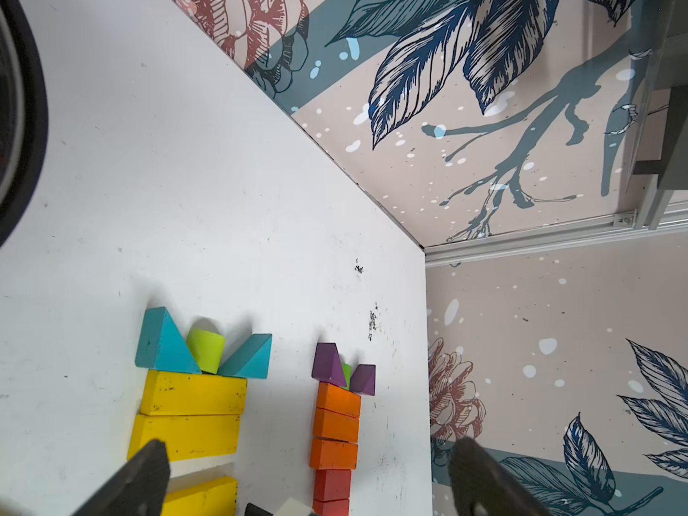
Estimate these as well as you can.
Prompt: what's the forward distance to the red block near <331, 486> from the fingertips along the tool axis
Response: 175 mm

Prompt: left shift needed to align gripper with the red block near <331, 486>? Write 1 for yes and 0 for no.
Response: 0

